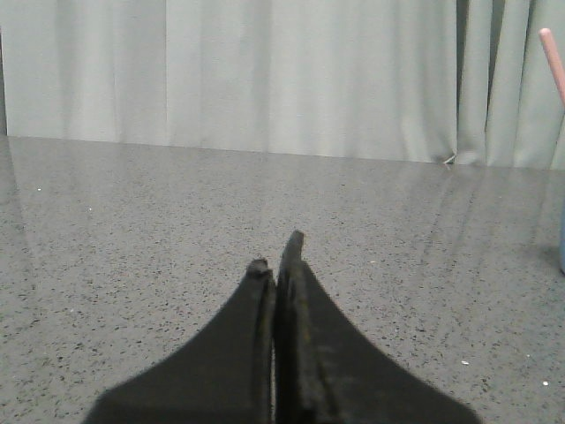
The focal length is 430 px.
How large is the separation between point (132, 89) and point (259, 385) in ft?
2.543

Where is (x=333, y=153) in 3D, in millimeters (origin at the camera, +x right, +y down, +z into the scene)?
(92, -72, 799)

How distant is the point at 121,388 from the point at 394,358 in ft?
0.773

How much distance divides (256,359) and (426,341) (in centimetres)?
24.3

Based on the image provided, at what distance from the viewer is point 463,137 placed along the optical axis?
78.0cm

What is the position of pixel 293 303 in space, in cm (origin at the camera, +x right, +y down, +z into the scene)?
(0.2, 2.5, 9.6)

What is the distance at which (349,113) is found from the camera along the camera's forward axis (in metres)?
0.775

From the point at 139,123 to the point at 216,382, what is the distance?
0.780 metres

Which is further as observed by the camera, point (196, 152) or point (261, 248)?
point (196, 152)

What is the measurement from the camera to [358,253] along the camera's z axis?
0.405 m

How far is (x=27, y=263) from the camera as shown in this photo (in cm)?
35.2

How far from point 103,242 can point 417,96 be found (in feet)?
1.895

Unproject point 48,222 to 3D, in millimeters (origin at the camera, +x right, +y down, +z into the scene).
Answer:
(-235, 30, 436)

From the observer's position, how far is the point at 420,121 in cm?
77.5

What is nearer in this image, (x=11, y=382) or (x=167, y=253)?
(x=11, y=382)

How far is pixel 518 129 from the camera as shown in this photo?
0.785 m

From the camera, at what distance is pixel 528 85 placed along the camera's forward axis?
2.503ft

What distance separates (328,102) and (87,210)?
1.491 ft

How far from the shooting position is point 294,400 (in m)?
0.072

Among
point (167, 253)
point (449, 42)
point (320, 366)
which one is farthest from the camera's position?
point (449, 42)

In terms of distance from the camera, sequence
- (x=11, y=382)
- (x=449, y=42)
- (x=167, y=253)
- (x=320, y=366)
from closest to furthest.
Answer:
1. (x=320, y=366)
2. (x=11, y=382)
3. (x=167, y=253)
4. (x=449, y=42)

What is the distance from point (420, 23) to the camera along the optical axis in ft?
2.362

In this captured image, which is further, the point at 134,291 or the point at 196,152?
the point at 196,152
